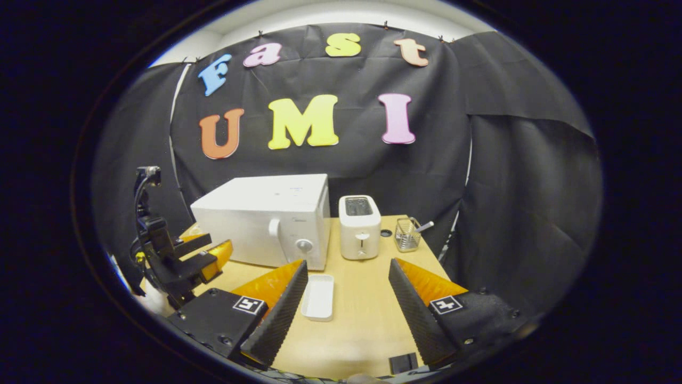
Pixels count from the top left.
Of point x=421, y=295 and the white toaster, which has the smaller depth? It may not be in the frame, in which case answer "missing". Point x=421, y=295
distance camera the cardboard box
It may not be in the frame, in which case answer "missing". missing
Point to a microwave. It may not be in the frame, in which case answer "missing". x=266, y=226
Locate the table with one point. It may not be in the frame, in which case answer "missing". x=362, y=319
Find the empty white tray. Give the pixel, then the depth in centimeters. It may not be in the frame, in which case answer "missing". x=318, y=297, 36.1 centimetres
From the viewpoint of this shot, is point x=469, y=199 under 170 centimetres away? Yes
